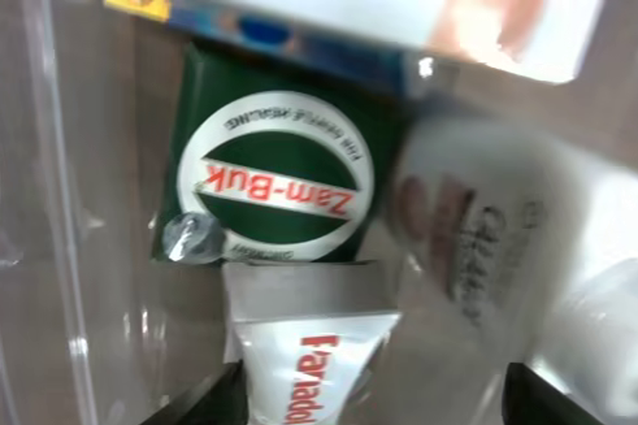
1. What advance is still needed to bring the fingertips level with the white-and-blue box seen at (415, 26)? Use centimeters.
Estimated 0.7 cm.
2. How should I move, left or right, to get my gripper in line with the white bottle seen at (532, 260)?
Should be right.
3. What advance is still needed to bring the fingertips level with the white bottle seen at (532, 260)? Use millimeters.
6 mm in the pointing direction.
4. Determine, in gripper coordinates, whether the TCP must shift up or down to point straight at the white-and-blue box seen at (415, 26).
It's up in the gripper's frame.
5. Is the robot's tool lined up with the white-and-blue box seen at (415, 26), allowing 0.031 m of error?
nope
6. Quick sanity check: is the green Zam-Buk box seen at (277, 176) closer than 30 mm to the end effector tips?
nope
